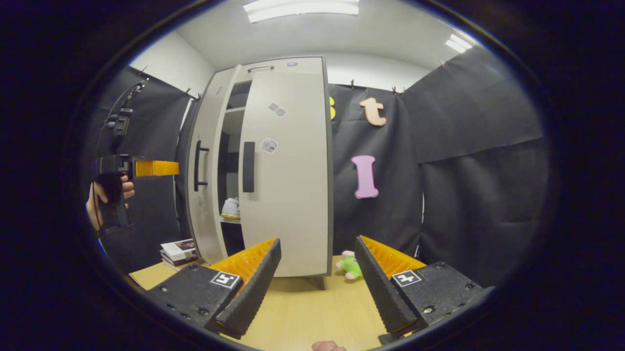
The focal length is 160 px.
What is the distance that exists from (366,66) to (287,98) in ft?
4.20

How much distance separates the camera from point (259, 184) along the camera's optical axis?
406 mm

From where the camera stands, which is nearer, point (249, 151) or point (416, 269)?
point (416, 269)

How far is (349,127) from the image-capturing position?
963 millimetres

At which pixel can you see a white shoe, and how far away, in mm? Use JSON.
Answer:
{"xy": [230, 207], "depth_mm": 430}

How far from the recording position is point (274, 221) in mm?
408

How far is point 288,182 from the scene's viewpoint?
0.42 meters

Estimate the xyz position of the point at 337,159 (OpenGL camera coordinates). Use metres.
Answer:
(0.143, 0.135, -0.945)

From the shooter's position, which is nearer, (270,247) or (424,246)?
(270,247)

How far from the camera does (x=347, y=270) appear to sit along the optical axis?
57.7 cm

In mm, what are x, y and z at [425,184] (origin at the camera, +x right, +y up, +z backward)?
(733, -37, -838)

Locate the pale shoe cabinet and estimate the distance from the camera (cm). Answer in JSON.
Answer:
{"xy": [273, 68], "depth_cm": 47.4}

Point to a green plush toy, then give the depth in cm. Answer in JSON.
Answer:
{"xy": [349, 265], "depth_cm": 60.3}

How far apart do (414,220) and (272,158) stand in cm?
99.3

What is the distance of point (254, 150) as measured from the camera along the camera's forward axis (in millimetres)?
407

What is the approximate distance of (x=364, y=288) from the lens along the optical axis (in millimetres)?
423

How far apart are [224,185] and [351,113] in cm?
94.5

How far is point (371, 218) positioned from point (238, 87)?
3.541 ft

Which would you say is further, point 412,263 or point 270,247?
point 270,247

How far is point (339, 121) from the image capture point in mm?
978
